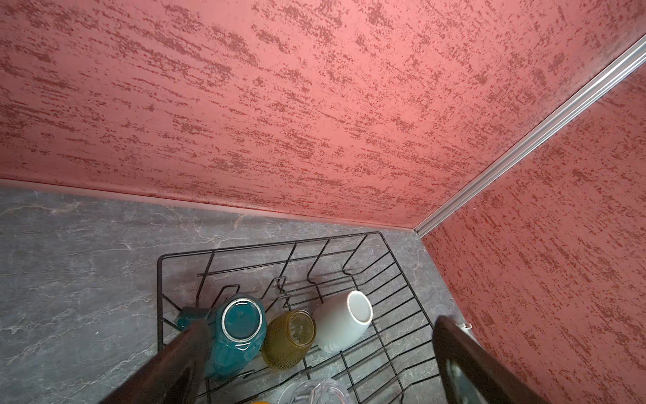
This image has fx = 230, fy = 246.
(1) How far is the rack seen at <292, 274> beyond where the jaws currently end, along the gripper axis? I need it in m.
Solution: 0.320 m.
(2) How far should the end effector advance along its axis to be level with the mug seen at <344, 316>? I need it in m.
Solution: 0.185 m.
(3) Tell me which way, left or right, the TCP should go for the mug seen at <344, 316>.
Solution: Right.
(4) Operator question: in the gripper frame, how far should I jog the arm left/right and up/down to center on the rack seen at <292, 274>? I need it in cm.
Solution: 6.2 cm left and 27.8 cm down.
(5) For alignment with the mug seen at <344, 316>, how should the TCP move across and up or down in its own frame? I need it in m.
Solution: 0.038 m right and 0.233 m down.
